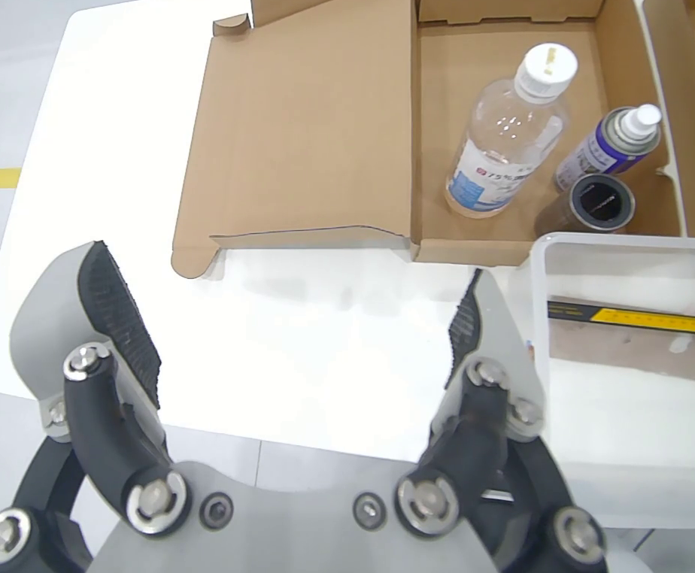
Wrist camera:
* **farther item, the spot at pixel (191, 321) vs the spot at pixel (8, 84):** the spot at pixel (8, 84)
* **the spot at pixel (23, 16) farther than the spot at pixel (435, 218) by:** 116.3 centimetres
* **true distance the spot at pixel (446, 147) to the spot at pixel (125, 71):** 46.3 centimetres
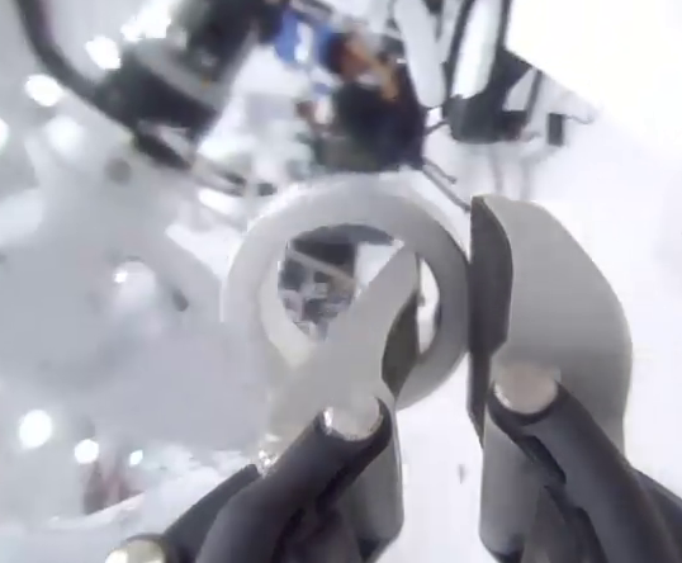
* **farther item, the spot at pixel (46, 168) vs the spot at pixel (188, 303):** the spot at pixel (188, 303)
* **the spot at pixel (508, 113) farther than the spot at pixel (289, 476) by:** 249.2 centimetres
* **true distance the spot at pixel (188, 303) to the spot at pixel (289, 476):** 30.7 centimetres
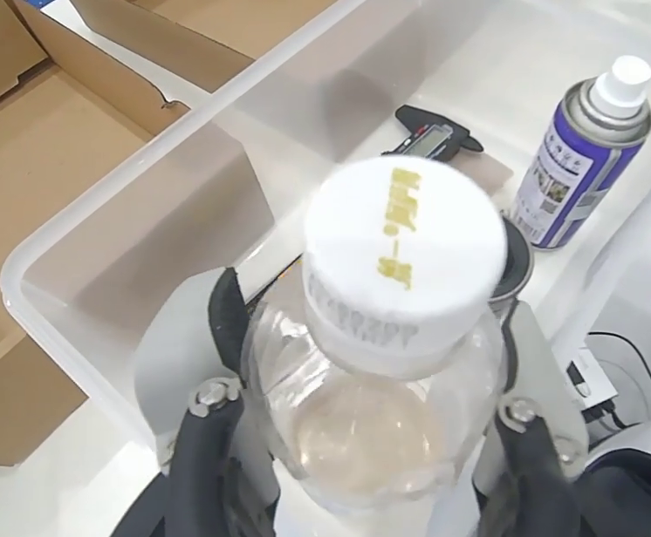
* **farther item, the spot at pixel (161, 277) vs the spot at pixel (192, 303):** the spot at pixel (161, 277)
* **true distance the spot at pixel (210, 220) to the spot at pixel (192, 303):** 14.5 centimetres
